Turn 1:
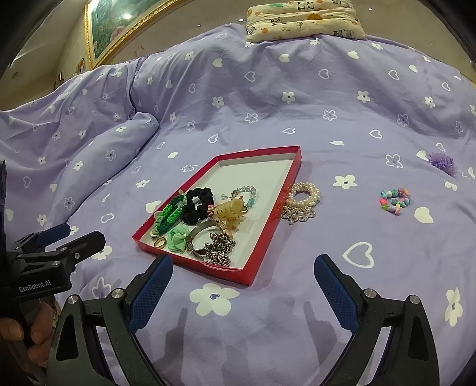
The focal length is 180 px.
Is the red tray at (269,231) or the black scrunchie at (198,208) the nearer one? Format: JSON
{"estimate": "red tray"}
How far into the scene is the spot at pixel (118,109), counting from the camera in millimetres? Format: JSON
{"estimate_mm": 702}
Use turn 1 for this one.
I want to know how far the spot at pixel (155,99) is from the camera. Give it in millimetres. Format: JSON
{"estimate_mm": 663}
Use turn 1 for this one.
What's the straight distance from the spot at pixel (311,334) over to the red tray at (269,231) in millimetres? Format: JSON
{"estimate_mm": 119}
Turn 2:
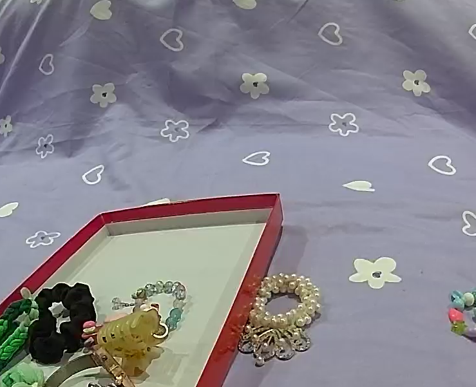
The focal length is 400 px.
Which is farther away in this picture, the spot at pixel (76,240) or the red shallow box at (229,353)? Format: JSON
{"estimate": "spot at pixel (76,240)"}
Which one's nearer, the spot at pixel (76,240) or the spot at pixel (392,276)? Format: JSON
{"estimate": "spot at pixel (392,276)"}
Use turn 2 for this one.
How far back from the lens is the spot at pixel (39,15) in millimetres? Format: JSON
{"estimate_mm": 601}
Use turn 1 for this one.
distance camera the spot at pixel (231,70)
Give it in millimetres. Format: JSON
{"estimate_mm": 491}
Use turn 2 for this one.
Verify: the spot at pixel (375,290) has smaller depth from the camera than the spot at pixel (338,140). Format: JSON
{"estimate": true}
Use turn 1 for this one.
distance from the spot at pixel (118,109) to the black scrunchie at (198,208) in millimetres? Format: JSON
{"estimate_mm": 869}
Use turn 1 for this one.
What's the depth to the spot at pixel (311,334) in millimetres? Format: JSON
{"estimate_mm": 102}
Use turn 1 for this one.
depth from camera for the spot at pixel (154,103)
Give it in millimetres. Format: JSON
{"estimate_mm": 677}
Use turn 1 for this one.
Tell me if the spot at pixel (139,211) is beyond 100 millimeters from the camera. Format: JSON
{"estimate": true}
